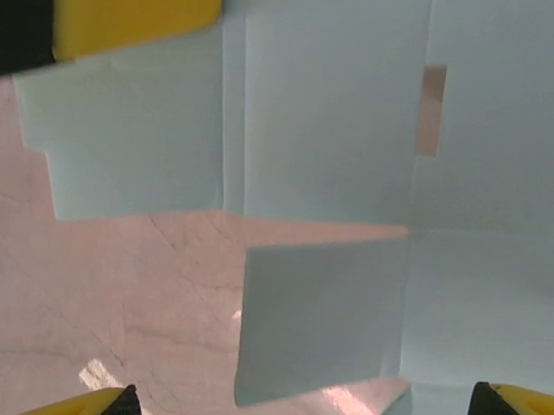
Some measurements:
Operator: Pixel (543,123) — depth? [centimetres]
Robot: Around 11.0 centimetres.
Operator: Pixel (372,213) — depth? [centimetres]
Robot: Around 12.3 centimetres.
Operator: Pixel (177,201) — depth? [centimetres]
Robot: Around 12.4 centimetres.
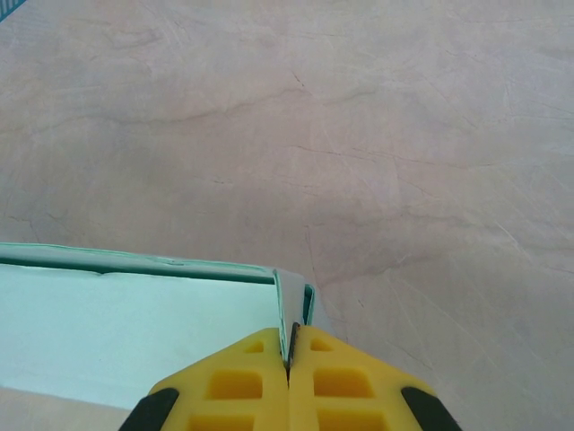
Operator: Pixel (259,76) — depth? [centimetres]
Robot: Around 31.4 centimetres.
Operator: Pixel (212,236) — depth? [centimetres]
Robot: Around 24.5 centimetres.
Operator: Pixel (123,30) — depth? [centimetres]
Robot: Around 41.9 centimetres.
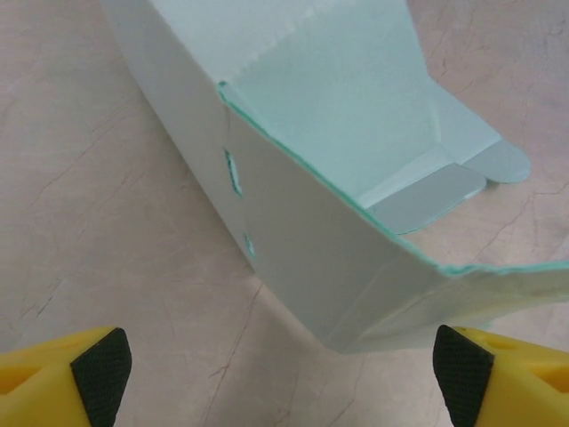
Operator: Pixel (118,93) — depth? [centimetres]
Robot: Around 21.8 centimetres.
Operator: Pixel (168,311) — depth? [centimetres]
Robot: Around 14.7 centimetres.
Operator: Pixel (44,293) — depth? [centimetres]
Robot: Around 14.7 centimetres.
